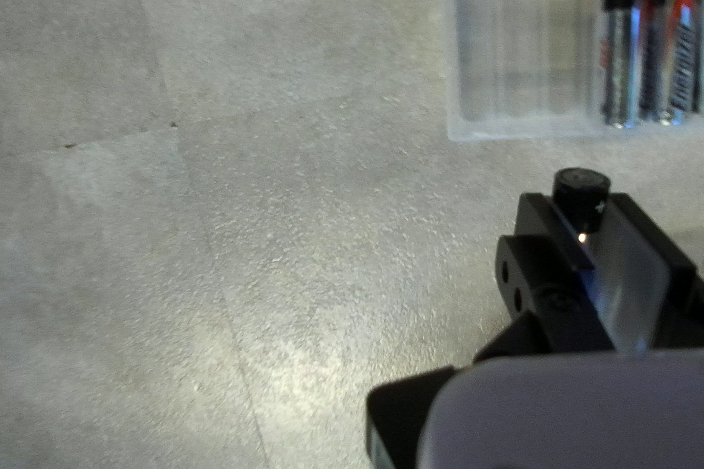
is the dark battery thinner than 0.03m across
yes
